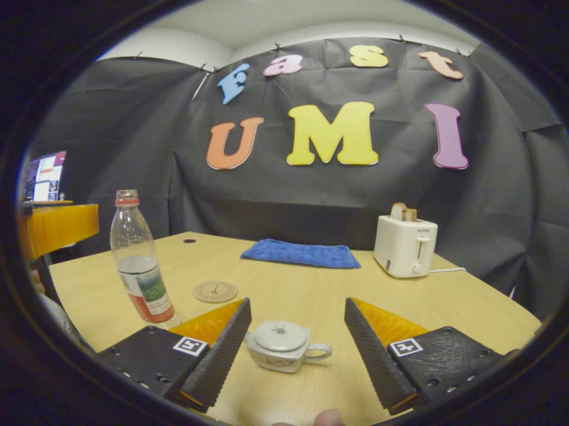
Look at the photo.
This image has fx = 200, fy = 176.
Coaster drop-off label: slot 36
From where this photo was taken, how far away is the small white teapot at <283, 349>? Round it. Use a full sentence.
The camera sees the small white teapot at <283, 349> at a depth of 13 cm.

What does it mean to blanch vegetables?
Boil briefly, then cool quickly

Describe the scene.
A gripper with two jaws reaches over a light wooden table set with several everyday items. Behind the table hangs a dark sheet decorated with large colorful letters.

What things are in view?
There is a bottle, a round coaster, a small white teapot, a blue cloth, a white toaster and some colorful letters.

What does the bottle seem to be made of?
Clear plastic

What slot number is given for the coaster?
The coaster's drop-off label gives slot 36.

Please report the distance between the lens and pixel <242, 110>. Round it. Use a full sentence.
The distance from the camera to pixel <242, 110> comes out to 85 cm.

